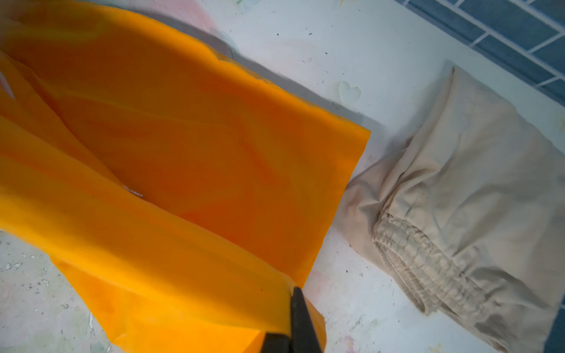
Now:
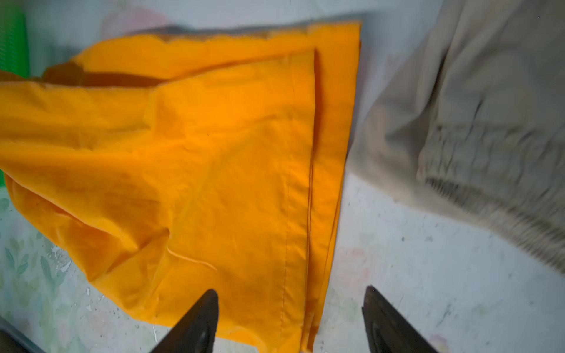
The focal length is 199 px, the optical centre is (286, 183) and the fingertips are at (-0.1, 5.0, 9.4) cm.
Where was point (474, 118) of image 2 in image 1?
[404, 216]
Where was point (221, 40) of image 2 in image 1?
[273, 86]
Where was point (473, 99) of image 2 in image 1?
[407, 206]
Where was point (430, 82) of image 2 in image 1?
[391, 188]
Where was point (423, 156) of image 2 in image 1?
[376, 228]
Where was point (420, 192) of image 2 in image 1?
[367, 246]
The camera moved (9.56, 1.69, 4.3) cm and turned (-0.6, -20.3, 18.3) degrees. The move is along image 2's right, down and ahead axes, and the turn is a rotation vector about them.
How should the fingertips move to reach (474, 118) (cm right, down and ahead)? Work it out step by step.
In image 1: (404, 216)
Lens distortion: small
Without the rotation = (404, 216) rotated by (0.6, 20.3, -18.3) degrees = (537, 159)
Shift in x = 537 - 474 = 63 px
Pixels from centre = 537 - 286 = 251 px
Depth = (focal length * move right - pixels from centre * move ahead) / shift = (199 * 9.56 - 251 * 4.3) / 63 = (1902.44 - 1079.3) / 63 = 823.14 / 63 = 13.1 cm
Right of the camera ~ 12.4 cm
Down from the camera ~ -4.0 cm
Offset = (right, down, depth) - fingertips = (12.4, -4.0, 13.1) - (-0.1, 5.0, 9.4) = (12.5, -9.0, 3.7) cm
Between the fingers? no
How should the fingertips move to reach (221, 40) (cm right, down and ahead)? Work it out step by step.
In image 1: (273, 86)
Lens distortion: small
Without the rotation = (273, 86) rotated by (0.6, 20.3, -18.3) degrees = (312, 80)
Shift in x = 312 - 221 = 91 px
Pixels from centre = 312 - 286 = 26 px
Depth = (focal length * move right - pixels from centre * move ahead) / shift = (199 * 9.56 - 26 * 4.3) / 91 = (1902.44 - 111.8) / 91 = 1790.64 / 91 = 19.7 cm
Right of the camera ~ -6.5 cm
Down from the camera ~ -13.3 cm
Offset = (right, down, depth) - fingertips = (-6.5, -13.3, 19.7) - (-0.1, 5.0, 9.4) = (-6.4, -18.3, 10.3) cm
Between the fingers? no
